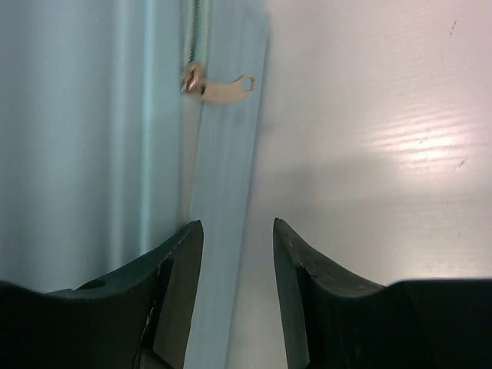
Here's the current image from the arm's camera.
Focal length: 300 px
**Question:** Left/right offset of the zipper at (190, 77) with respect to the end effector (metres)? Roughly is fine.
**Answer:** left: 0.02 metres

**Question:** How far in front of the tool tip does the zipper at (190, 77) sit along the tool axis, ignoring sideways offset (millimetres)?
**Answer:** approx. 50 millimetres

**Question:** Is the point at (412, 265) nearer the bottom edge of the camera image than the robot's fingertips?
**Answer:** yes

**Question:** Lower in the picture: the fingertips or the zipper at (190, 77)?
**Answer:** the fingertips

